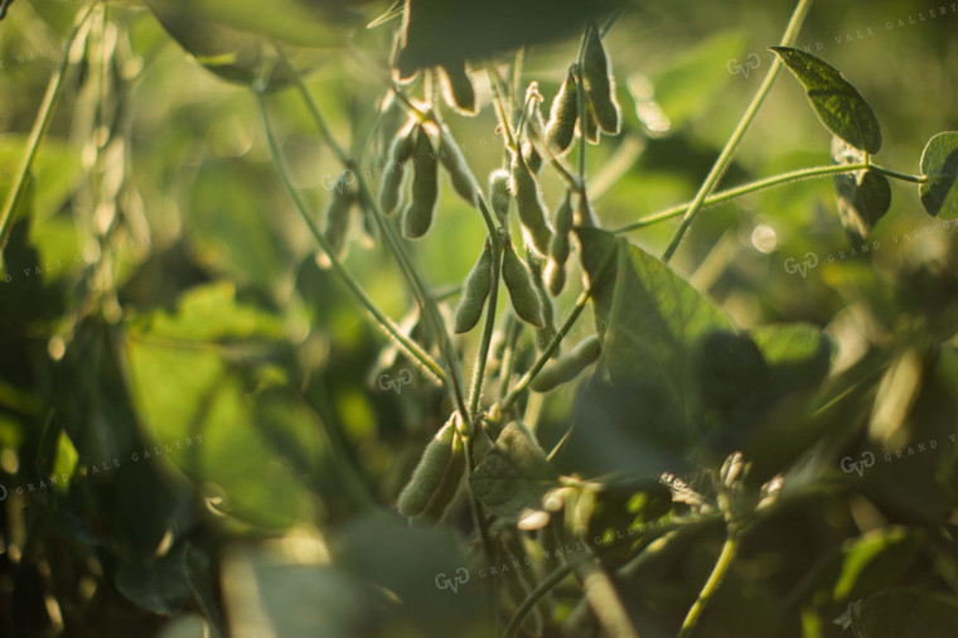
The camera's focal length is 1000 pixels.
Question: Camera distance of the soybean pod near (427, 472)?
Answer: 37.4 cm

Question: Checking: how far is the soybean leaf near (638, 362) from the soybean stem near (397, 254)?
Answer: 11.3 cm

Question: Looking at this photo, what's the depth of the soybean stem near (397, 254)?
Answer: 41.7 cm

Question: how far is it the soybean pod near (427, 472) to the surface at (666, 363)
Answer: 9.7 cm

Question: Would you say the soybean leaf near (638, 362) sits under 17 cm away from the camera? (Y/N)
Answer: N

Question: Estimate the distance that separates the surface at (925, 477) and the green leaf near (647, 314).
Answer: 17.4 cm

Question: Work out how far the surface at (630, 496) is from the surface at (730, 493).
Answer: 3.6 cm

